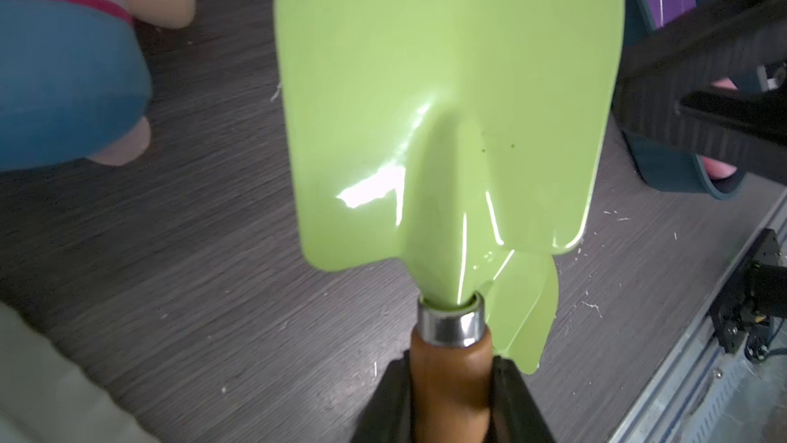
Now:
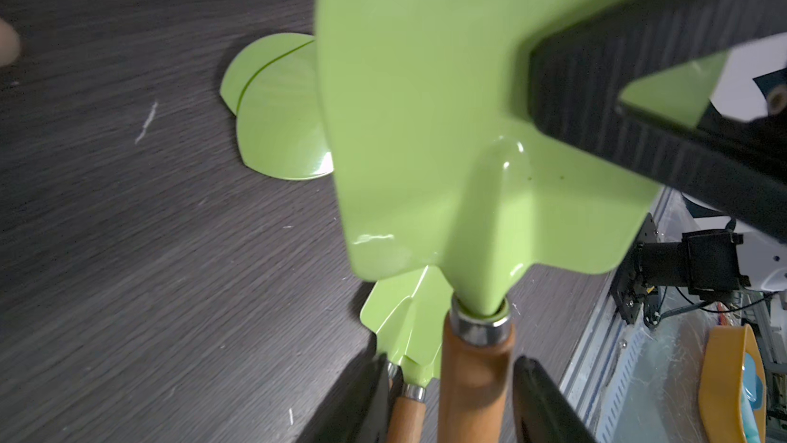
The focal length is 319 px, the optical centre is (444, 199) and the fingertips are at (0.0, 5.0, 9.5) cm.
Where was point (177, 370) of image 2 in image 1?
[289, 307]
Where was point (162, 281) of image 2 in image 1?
[282, 228]
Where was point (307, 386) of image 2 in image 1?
[391, 344]
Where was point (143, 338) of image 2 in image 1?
[266, 274]
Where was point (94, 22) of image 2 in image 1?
out of view
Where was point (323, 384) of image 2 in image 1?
[404, 346]
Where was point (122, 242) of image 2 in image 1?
[257, 188]
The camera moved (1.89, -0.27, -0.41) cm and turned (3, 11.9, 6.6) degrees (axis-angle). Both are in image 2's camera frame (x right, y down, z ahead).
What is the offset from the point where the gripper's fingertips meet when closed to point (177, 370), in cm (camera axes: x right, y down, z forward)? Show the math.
In image 1: (289, 307)
Lens distortion: small
With the camera's turn undone = (289, 307) rotated by (-3, -11.9, -6.6) degrees = (209, 366)
Parallax in x = 209 - 177 = 32 px
Pixels from centre = 209 - 444 = -235 px
Depth = (focal length * move right - pixels from centre * move ahead) / parallax = (319 * 1.89 - (-235) * (-0.41)) / 32 = (602.91 - 96.35) / 32 = 506.56 / 32 = 15.8 cm
Right of the camera: about -13.3 cm
Down from the camera: about 8.0 cm
Offset = (right, down, depth) - fingertips = (-13.3, 8.0, 15.8) - (0.0, 5.0, 9.5) = (-13.3, 3.0, 6.3) cm
Between the fingers? no
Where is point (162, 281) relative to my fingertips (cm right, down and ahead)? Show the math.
In image 1: (282, 228)
Lens distortion: small
With the camera's turn undone = (282, 228) rotated by (-3, -11.9, -6.6) degrees = (192, 276)
Parallax in x = 192 - 162 = 30 px
Pixels from centre = 192 - 444 = -252 px
Depth = (focal length * move right - pixels from centre * move ahead) / parallax = (319 * 1.89 - (-252) * (-0.41)) / 30 = (602.91 - 103.32) / 30 = 499.59 / 30 = 16.7 cm
Right of the camera: about -14.9 cm
Down from the camera: about 4.1 cm
Offset = (right, down, depth) - fingertips = (-14.9, 4.1, 16.7) - (0.0, 5.0, 9.5) = (-14.9, -0.9, 7.2) cm
Between the fingers? no
